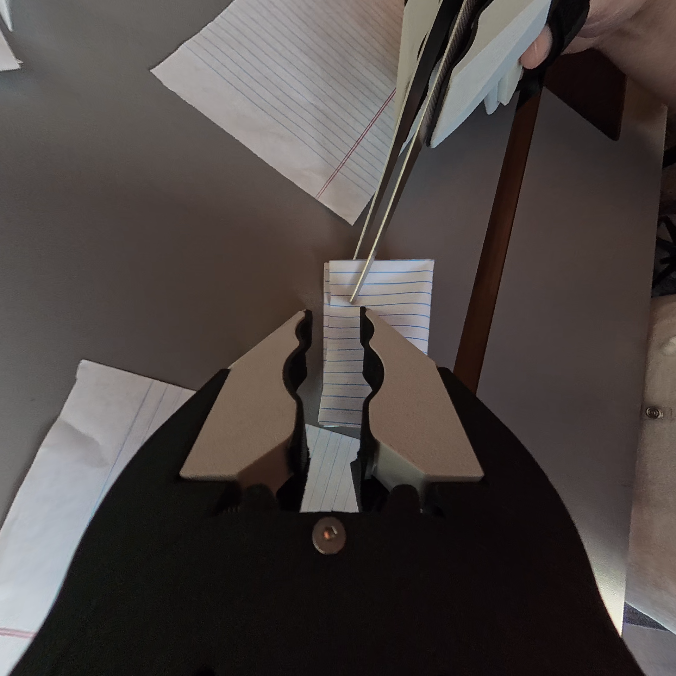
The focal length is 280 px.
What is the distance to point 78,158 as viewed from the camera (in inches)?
5.20

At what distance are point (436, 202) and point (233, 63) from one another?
0.475ft

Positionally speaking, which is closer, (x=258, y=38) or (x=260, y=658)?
(x=260, y=658)

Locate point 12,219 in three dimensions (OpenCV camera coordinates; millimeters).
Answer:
(-140, -51, 122)

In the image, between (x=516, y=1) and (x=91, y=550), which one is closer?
(x=91, y=550)

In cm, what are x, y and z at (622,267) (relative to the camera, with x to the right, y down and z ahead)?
(24.6, -6.1, 24.5)

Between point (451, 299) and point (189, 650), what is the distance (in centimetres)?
18.9

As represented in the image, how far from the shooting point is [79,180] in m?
0.13

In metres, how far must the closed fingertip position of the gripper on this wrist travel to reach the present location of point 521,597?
0.12

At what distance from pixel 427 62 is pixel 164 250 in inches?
6.17

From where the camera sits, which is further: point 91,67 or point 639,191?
point 639,191

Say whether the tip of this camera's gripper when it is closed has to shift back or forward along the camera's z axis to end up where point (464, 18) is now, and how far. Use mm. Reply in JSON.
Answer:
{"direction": "back", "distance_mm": 24}

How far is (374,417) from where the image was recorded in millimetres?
77

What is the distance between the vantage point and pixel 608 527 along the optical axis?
20.3 centimetres

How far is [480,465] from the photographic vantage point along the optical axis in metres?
0.07

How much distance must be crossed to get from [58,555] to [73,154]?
0.17 m

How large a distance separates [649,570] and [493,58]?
362 millimetres

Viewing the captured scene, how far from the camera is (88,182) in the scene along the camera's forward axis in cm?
13.2

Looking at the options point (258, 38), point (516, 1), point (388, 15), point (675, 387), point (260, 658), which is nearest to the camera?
point (260, 658)

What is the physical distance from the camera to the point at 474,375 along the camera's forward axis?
186 millimetres

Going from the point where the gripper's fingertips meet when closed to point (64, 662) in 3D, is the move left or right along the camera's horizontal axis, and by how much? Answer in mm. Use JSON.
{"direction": "left", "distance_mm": 36}

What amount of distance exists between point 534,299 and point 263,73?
231 millimetres

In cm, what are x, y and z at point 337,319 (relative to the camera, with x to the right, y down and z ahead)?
(0.0, -1.0, 16.0)

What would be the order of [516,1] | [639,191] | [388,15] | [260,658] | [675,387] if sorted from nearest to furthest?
[260,658], [516,1], [388,15], [675,387], [639,191]

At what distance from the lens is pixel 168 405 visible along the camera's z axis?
131 mm

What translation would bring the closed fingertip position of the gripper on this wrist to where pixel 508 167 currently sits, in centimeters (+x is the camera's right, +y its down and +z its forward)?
(13.3, -11.8, 6.8)

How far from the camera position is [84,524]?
0.12m
